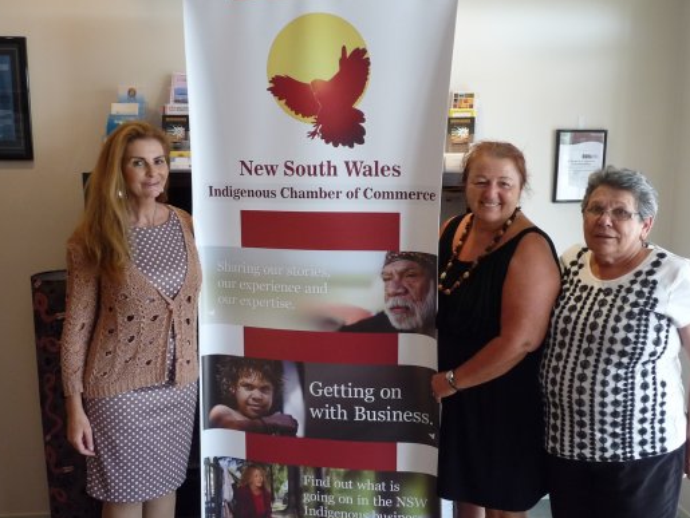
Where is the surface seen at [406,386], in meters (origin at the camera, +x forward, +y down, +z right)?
(1.80, 0.37, 0.18)

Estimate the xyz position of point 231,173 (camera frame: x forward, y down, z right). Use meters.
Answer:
(1.83, -0.25, -0.33)

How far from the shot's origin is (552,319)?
1599mm

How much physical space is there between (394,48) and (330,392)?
1.00 meters

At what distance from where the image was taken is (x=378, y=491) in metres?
1.85

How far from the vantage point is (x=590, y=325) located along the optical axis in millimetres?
1490

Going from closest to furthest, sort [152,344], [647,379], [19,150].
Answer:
[647,379]
[152,344]
[19,150]

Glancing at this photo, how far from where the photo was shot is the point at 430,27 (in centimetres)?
166

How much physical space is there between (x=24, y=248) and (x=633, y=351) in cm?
219

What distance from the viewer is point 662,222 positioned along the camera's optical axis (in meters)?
2.61

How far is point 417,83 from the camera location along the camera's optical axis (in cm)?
168

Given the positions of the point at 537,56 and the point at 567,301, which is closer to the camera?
the point at 567,301

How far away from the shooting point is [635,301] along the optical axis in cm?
144

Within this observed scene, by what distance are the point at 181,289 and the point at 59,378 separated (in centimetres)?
76

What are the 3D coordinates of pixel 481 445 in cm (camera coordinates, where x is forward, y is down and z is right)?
(173, 52, 38)

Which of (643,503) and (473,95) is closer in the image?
(643,503)

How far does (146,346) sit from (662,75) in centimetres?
224

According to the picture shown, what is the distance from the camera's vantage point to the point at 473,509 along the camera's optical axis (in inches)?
80.1

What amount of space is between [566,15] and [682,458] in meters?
1.73

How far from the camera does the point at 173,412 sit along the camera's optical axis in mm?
1825

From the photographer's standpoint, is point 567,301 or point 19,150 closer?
point 567,301

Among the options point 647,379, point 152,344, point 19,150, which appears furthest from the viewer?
point 19,150

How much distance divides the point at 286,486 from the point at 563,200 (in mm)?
1583
